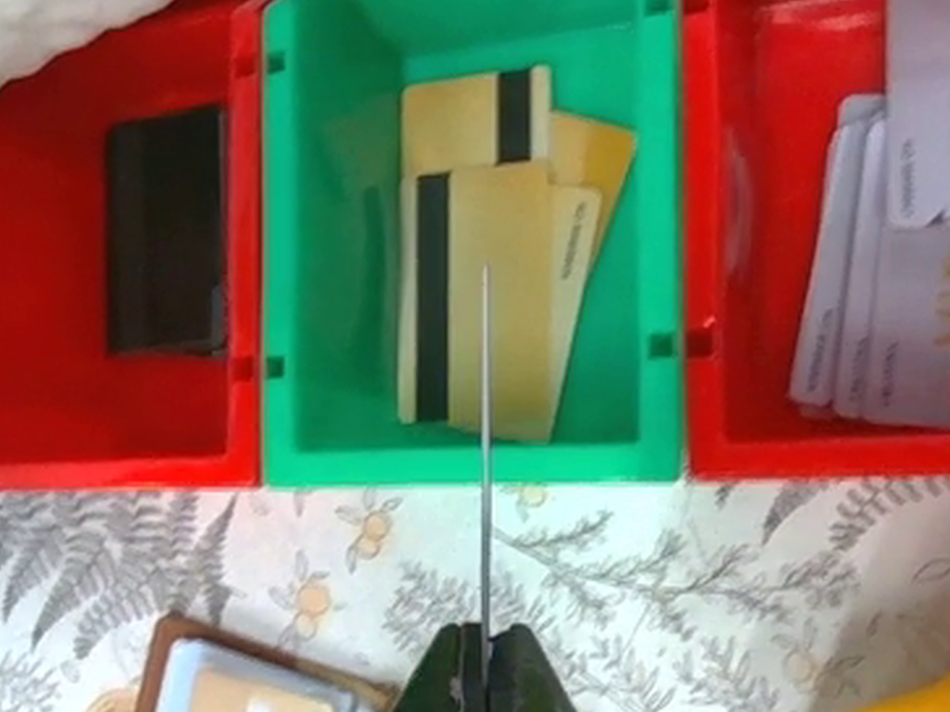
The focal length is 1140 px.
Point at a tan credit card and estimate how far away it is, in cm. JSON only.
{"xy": [472, 119], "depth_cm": 38.2}
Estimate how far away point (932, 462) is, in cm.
26.9
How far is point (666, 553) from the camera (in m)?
0.366
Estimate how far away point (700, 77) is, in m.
0.283
